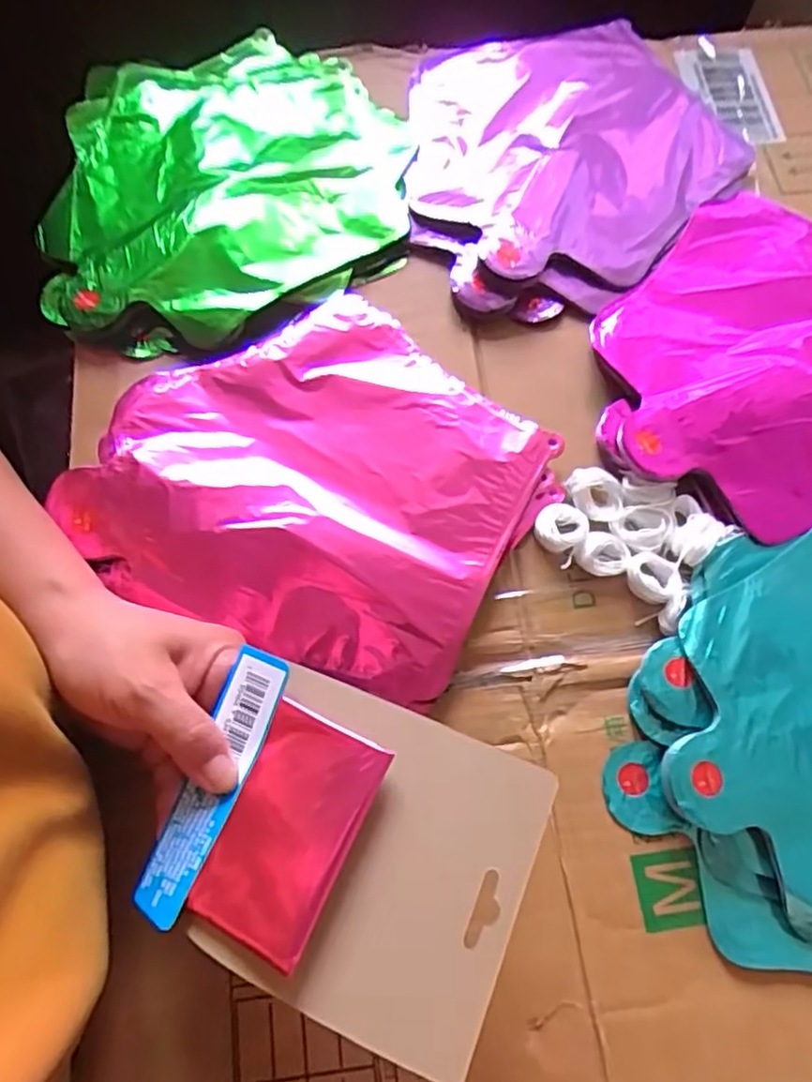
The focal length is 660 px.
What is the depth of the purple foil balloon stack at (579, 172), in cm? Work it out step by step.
Edges: (407, 172), (749, 172)
Physical span ≈ 23.5 cm
Apparent span = 749 − 407 = 342 px
Distance = focal length × physical span / apparent span = 660 × 23.5 / 342 = 45.4 cm
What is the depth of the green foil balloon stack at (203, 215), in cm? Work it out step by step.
Edges: (38, 225), (409, 222)
Physical span ≈ 25.0 cm
Apparent span = √((409 − 38)² + (225 − 222)²) = 371 px
Distance = focal length × physical span / apparent span = 660 × 25.0 / 371 = 44.5 cm
